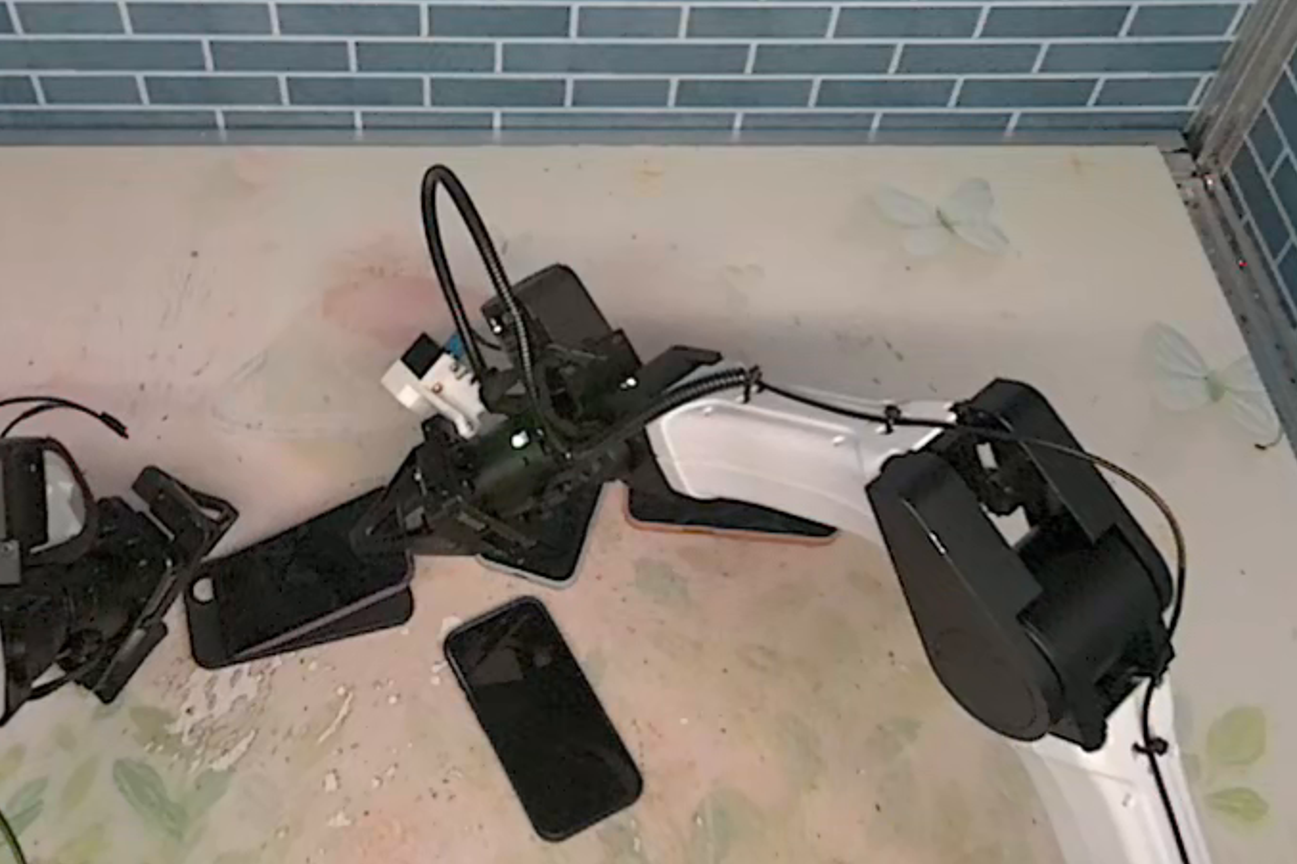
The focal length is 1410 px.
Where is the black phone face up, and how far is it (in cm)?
(550, 738), 89.2 cm
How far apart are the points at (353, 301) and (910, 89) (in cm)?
52.4
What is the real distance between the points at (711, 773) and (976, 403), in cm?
37.9
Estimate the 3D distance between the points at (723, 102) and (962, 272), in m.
0.25
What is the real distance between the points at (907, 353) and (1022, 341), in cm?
9.3
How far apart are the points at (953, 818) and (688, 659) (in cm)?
18.6
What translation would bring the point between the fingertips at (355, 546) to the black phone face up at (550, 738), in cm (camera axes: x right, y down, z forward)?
12.6, 11.5, -2.9
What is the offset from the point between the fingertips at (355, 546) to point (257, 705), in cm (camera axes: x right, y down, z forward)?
-6.3, 10.2, -0.7
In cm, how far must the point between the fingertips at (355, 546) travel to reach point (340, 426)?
14.3
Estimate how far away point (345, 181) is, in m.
1.22
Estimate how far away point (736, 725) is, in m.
0.90
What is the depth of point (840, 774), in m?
0.89
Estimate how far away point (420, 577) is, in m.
0.97
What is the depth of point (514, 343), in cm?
84.1
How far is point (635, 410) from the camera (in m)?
0.76
